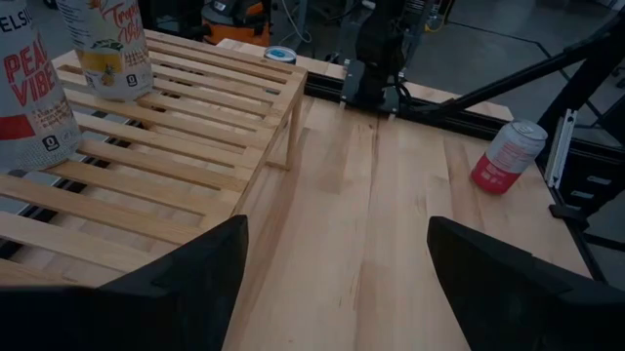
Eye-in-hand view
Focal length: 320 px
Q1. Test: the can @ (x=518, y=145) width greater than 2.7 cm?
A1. Yes.

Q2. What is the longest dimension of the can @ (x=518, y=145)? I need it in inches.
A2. About 5.0 in, I think.

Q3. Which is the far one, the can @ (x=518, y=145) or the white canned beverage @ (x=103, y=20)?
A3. The can is the more distant one.

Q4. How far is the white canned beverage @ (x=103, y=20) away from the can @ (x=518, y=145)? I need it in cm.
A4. I'd say 53.0 cm.

